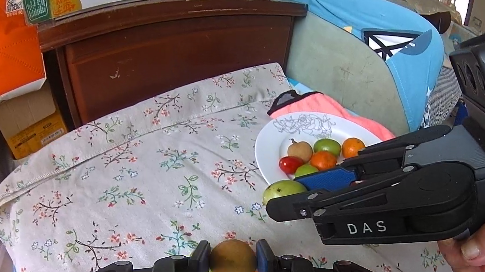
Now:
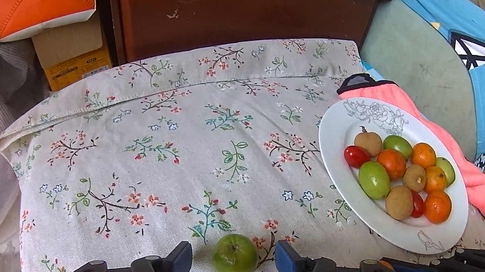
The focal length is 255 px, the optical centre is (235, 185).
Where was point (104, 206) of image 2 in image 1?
[91, 250]
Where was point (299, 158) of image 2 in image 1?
[243, 178]
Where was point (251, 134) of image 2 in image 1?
[199, 167]
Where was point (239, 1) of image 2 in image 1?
[169, 52]
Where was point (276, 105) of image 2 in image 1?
[216, 137]
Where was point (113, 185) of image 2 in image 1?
[95, 231]
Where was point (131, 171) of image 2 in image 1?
[107, 217]
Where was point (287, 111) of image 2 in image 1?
[226, 141]
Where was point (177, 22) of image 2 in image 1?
[120, 81]
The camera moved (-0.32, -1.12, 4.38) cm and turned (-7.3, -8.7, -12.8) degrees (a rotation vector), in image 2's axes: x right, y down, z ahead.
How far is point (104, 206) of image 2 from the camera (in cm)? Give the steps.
In image 1: (91, 250)
Lens distortion: too large to triangulate
Depth by eye ≈ 18.3 cm
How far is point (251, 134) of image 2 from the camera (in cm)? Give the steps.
In image 1: (199, 167)
Lens distortion: small
With the camera's turn undone = (199, 167) rotated by (7.3, 8.7, 12.8) degrees = (246, 131)
Disparity in x = 246 - 251 = -5 px, too small to triangulate
Depth by eye ≈ 24.3 cm
